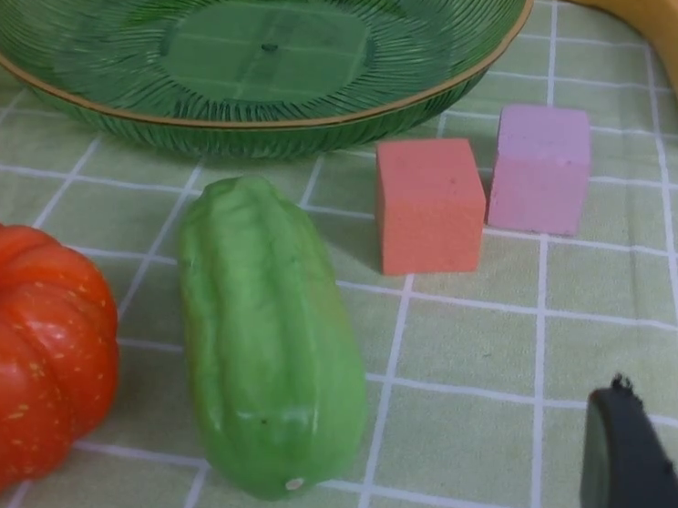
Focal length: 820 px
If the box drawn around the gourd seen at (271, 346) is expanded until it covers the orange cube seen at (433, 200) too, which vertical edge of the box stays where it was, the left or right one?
left
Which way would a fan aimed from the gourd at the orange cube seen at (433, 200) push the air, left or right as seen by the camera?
right
